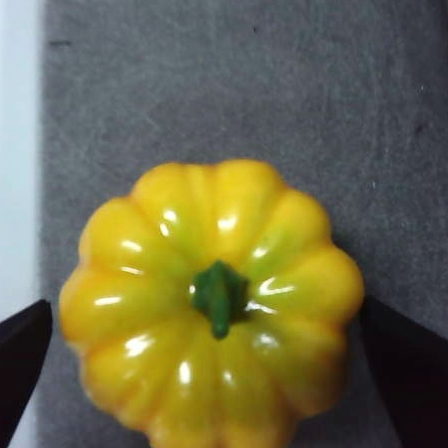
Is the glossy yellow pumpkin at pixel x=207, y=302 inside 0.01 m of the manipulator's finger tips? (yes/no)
no
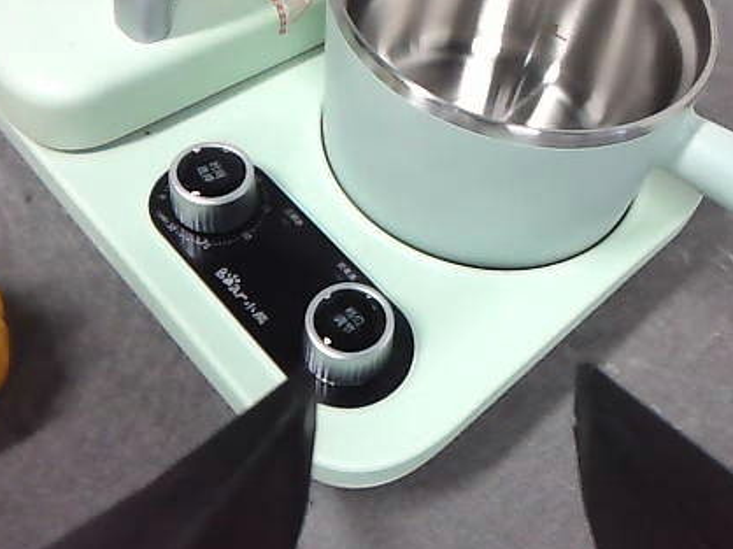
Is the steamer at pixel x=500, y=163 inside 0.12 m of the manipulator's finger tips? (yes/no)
no
